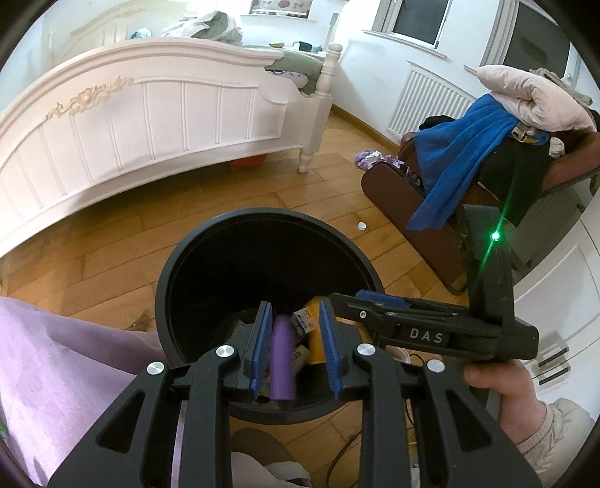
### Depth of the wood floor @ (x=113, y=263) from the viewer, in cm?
66.1 cm

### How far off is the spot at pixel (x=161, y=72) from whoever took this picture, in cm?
45.6 cm

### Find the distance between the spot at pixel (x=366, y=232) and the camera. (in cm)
100.5 cm

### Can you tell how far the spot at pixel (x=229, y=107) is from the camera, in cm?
70.7 cm

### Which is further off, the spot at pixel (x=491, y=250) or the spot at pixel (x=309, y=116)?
the spot at pixel (x=309, y=116)

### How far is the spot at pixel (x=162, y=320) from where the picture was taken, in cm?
19.6 cm

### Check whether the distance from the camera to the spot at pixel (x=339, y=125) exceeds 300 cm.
no

